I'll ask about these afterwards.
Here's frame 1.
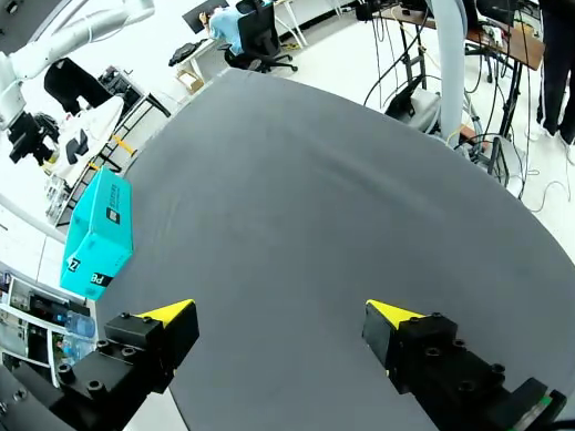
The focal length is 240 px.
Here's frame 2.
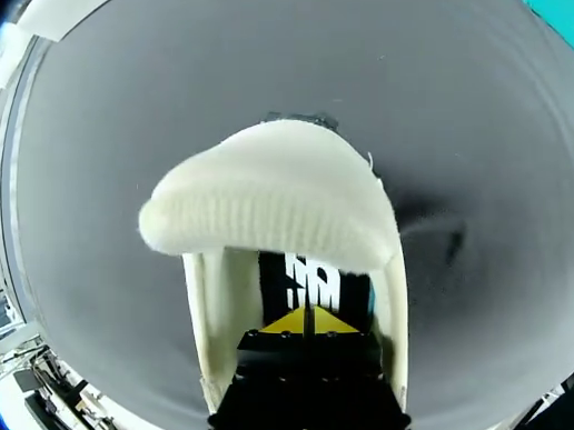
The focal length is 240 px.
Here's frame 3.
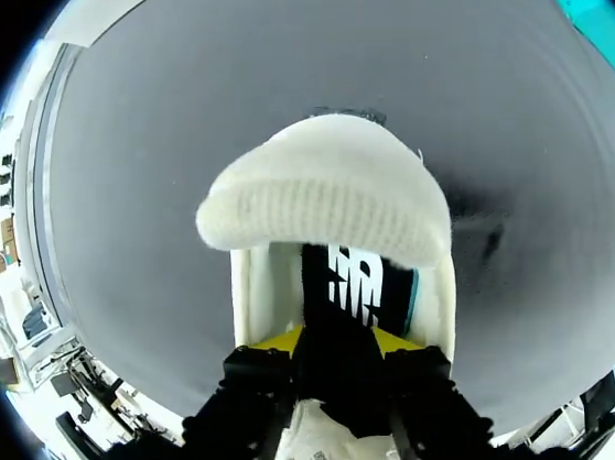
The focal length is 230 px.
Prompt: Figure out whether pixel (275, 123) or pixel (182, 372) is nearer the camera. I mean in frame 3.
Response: pixel (275, 123)

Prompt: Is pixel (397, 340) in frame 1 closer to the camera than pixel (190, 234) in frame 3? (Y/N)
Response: Y

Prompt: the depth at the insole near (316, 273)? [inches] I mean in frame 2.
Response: ~4.2 in

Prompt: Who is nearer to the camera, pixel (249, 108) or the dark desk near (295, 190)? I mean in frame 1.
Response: the dark desk near (295, 190)

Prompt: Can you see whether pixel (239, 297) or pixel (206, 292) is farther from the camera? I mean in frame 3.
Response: pixel (206, 292)

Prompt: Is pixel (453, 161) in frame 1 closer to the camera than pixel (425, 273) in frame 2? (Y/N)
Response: N

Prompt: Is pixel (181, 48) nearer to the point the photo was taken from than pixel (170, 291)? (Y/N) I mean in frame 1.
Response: N

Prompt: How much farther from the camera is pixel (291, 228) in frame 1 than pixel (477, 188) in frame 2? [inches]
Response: 10.0 in

